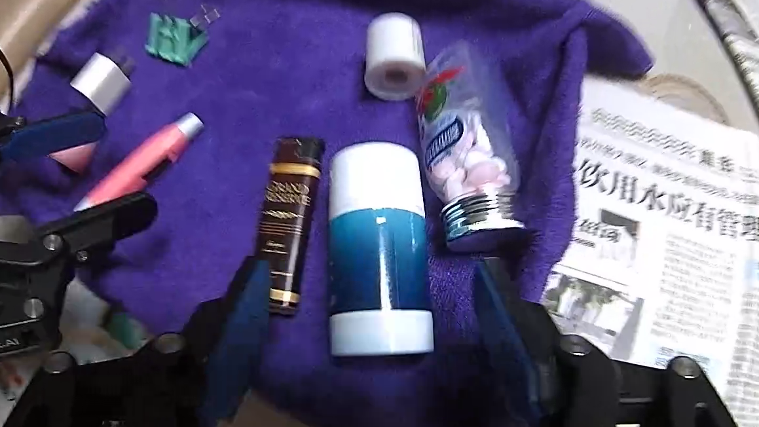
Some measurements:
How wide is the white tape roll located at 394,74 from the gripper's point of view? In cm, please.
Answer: 2.7 centimeters
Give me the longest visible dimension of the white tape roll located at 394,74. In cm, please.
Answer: 4.4 centimeters
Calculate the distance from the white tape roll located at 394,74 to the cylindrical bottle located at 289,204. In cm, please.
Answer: 7.6 centimeters
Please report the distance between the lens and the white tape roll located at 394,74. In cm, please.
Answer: 18.4 centimeters
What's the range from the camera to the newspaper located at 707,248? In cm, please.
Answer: 14.5 centimeters
